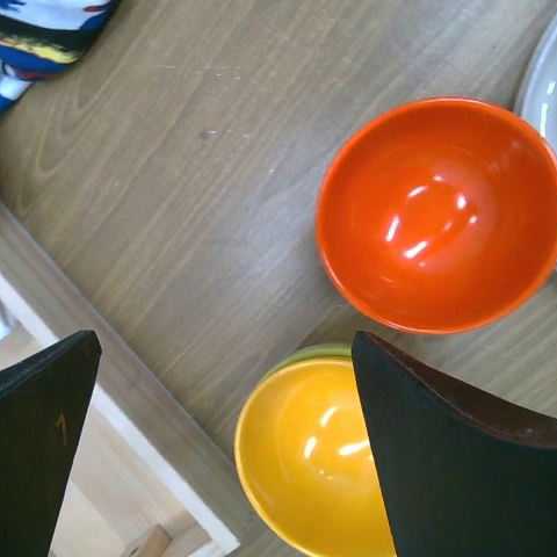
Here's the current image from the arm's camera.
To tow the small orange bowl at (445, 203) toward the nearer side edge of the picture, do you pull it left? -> No
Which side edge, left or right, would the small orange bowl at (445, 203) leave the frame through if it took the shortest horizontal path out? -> Right
